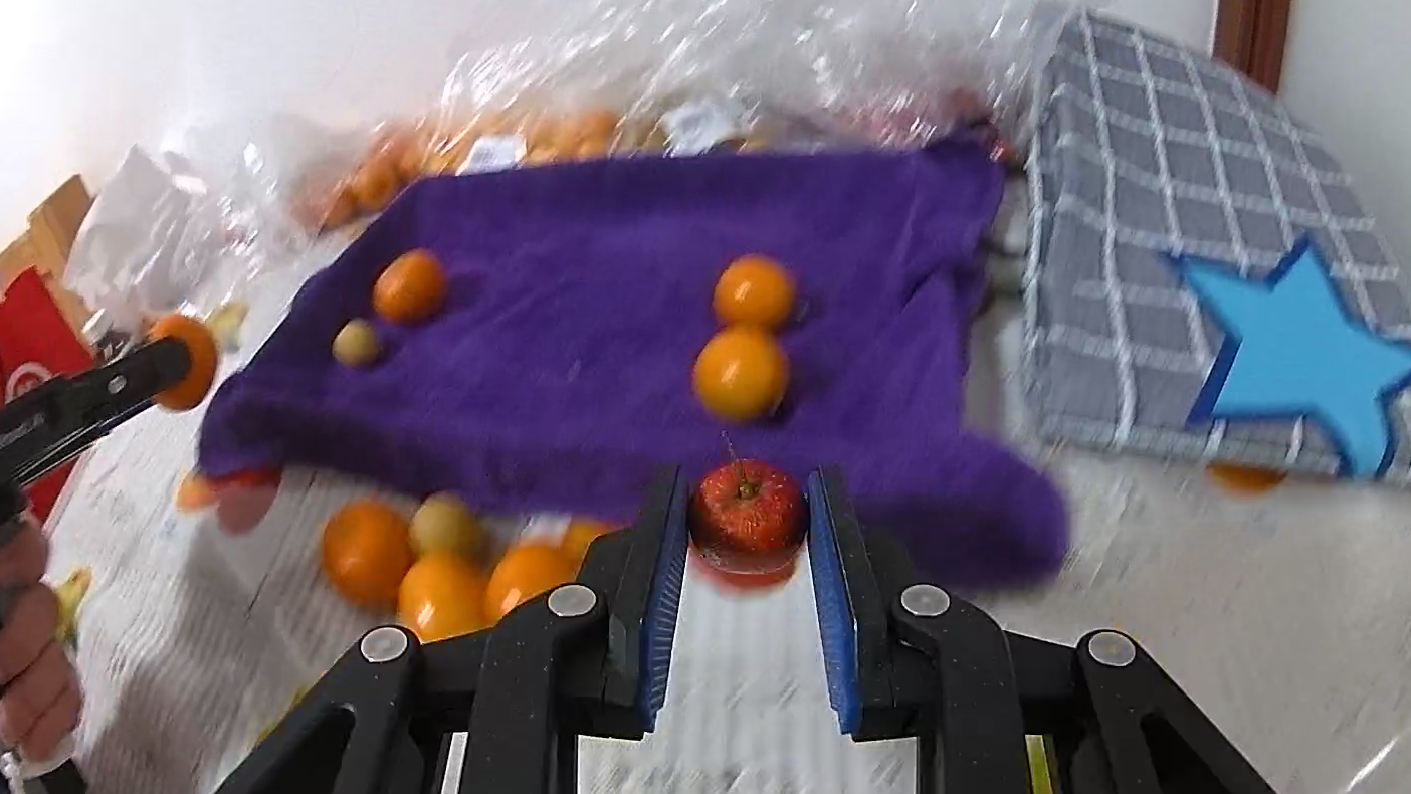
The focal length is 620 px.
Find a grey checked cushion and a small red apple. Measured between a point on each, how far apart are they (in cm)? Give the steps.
Grey checked cushion: at (1157, 151), depth ≈ 28.8 cm
Small red apple: at (749, 523), depth ≈ 10.2 cm
Difference in the image plane ≈ 27.0 cm
Depth difference = 28.8 − 10.2 = 18.6 cm
Distance = √(difference in the image plane² + depth difference²) = √(27.0² + 18.6²) = 32.8 cm
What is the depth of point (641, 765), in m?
0.14
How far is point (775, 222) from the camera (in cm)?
33.5
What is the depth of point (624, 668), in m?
0.07
